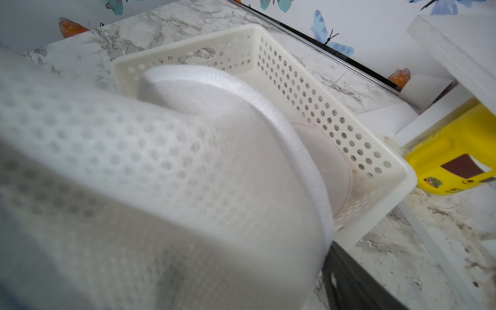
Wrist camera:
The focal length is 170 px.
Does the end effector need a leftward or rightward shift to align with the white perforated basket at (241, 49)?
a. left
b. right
a.
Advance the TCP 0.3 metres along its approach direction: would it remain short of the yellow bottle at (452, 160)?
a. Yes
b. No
b.
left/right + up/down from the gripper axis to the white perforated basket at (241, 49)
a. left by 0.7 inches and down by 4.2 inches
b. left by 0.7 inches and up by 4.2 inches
b.
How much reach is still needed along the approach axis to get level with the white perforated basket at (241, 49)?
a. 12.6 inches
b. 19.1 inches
a.
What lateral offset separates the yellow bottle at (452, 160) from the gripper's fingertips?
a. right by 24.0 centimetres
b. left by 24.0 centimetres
a.
